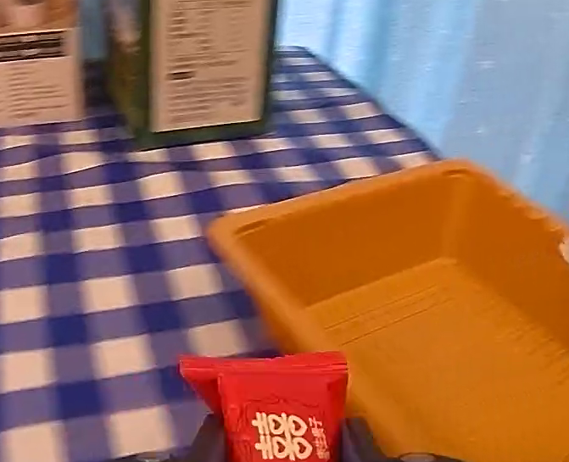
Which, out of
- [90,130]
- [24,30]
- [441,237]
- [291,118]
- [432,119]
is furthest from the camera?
[432,119]

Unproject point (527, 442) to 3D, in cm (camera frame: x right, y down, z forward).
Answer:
(13.5, 11.5, 31.9)

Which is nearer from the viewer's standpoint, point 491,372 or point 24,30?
point 491,372

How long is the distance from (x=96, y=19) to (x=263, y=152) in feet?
0.804

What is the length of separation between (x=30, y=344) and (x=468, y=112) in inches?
30.66

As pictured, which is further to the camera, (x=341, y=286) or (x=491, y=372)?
(x=341, y=286)

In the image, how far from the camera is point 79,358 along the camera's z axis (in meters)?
0.338

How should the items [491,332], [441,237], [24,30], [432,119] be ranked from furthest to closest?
[432,119], [24,30], [441,237], [491,332]

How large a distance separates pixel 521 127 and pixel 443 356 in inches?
26.49

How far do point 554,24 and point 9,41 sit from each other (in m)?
0.730

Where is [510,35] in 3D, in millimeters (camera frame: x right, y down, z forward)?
(330, -291, 859)

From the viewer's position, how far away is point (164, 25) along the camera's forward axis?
1.579ft

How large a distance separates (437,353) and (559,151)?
0.750m

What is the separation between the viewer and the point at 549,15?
83.4 cm

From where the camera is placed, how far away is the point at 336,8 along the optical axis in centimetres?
82.5

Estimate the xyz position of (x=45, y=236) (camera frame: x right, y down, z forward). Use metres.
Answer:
(-0.167, 0.002, 0.421)

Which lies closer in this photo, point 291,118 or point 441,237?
point 441,237

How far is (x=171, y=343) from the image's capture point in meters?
0.356

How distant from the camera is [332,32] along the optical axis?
84.9 cm

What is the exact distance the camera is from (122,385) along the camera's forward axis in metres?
0.326

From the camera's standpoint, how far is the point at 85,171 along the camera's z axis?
49.5cm

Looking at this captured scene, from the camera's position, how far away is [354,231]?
0.398m

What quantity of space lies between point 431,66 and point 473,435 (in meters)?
0.687
